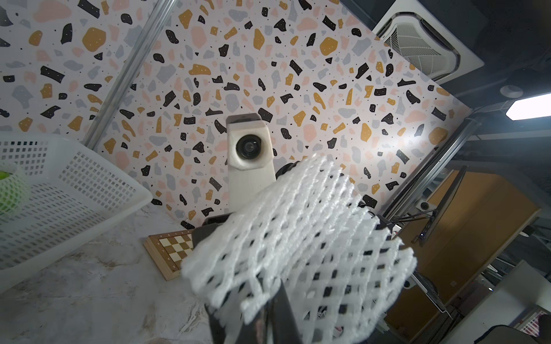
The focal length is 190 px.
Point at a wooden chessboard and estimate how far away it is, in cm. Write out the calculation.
Location: (169, 247)
Edge pixels: (167, 232), (174, 277)
Size in the image = sqrt((174 - 167)^2 + (277 - 232)^2) = 46 px
Physical size: about 12.5 cm
Depth = focal length * physical size / size in the image = 190 * 12.5 / 46 = 51.6 cm
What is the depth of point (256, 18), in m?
0.665
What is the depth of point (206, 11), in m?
0.651
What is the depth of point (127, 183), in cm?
51.1
